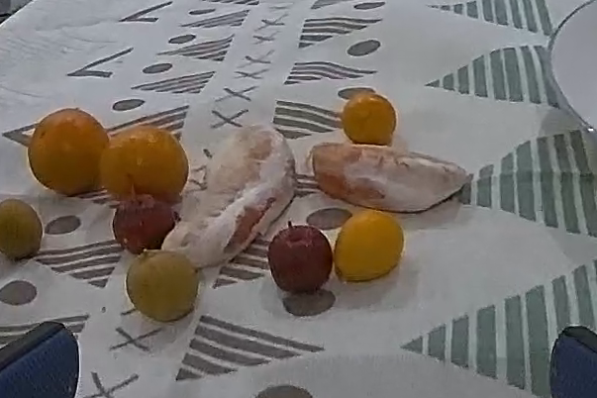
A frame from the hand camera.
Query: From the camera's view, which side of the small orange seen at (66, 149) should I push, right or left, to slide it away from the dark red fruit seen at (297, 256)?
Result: right
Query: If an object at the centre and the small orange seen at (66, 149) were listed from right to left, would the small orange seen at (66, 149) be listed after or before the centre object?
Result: after
